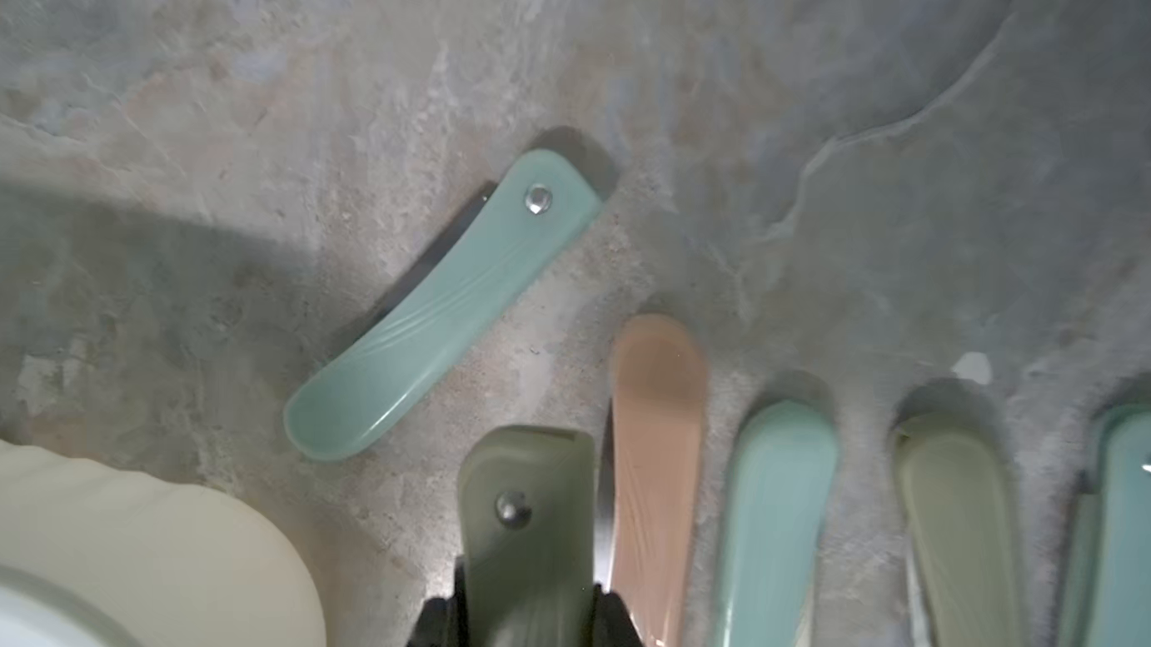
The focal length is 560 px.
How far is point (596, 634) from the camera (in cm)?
8.4
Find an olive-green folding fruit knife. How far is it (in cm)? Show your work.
Pixel: (526, 486)
Edge pixels: (465, 618), (592, 618)
Apparent size = 592 - 465 = 127 px
Actual size ≈ 2.0 cm
Depth = focal length × actual size / apparent size = 560 × 2.0 / 127 = 8.8 cm
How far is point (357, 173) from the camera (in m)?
0.14
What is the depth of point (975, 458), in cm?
12.9
